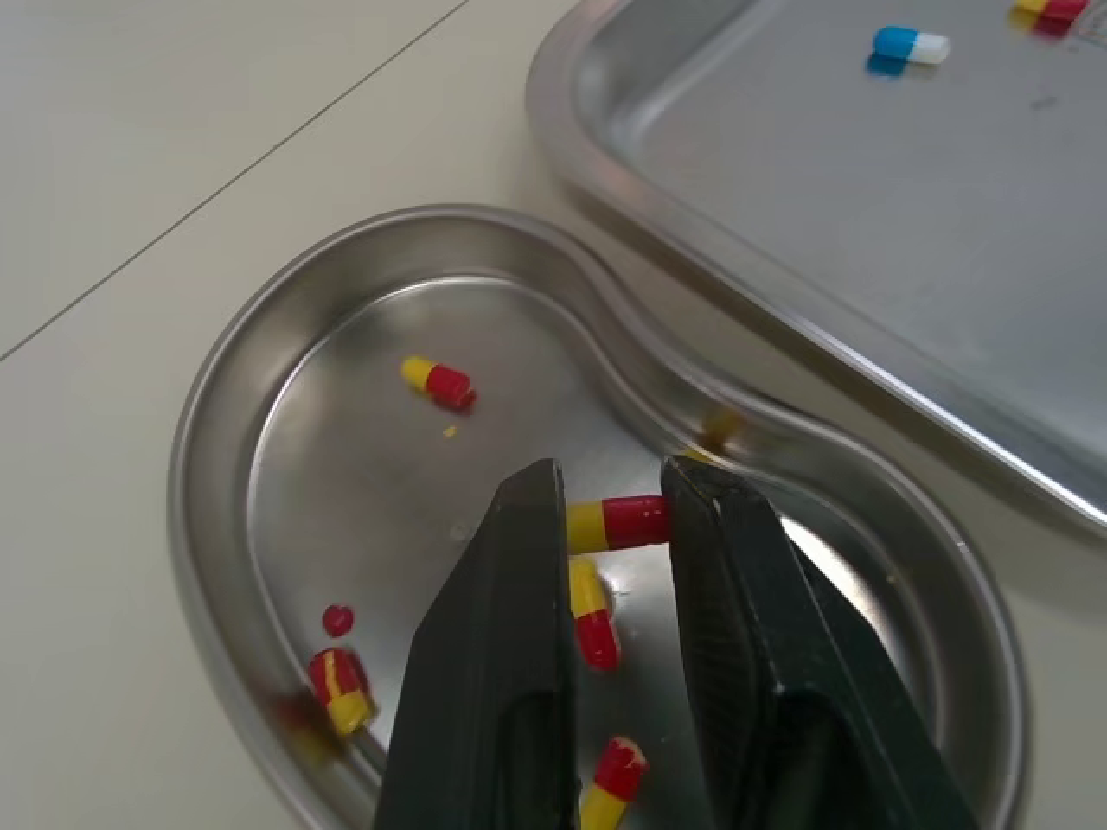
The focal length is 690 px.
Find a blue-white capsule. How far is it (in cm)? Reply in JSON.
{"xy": [905, 44], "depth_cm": 19.2}
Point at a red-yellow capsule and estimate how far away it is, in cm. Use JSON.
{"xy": [440, 381], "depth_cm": 16.2}
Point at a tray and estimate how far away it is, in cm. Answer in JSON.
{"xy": [320, 485], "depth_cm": 16.2}
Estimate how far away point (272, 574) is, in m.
0.152
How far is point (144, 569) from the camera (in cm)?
15.8
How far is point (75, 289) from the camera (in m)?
0.199
